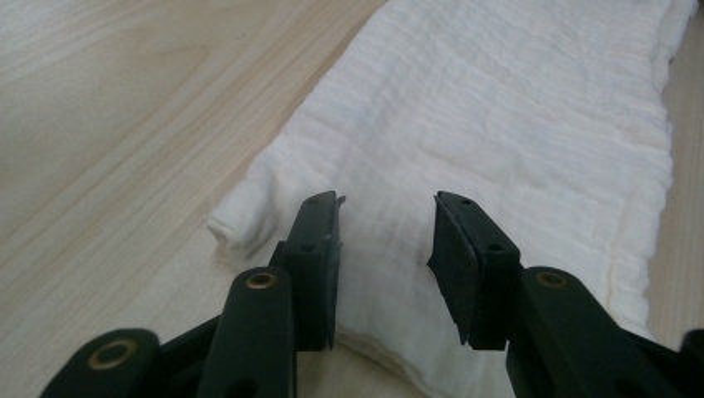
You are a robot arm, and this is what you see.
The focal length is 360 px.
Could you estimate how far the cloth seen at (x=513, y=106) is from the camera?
approximately 15.8 centimeters
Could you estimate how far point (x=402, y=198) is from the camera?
approximately 10.8 centimeters
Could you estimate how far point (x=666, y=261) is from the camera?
approximately 14.7 centimeters
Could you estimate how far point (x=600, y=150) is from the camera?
approximately 15.4 centimeters
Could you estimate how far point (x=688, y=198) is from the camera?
approximately 16.8 centimeters
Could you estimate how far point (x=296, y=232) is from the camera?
approximately 7.8 centimeters
